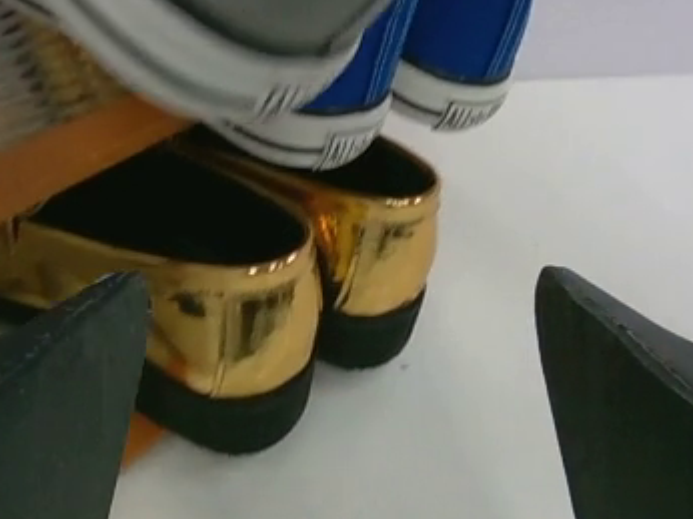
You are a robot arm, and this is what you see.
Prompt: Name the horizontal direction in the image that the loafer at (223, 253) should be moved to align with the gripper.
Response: right

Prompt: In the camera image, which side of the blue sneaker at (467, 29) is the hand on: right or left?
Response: left

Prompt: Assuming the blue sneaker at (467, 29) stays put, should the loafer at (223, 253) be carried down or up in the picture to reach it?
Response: up

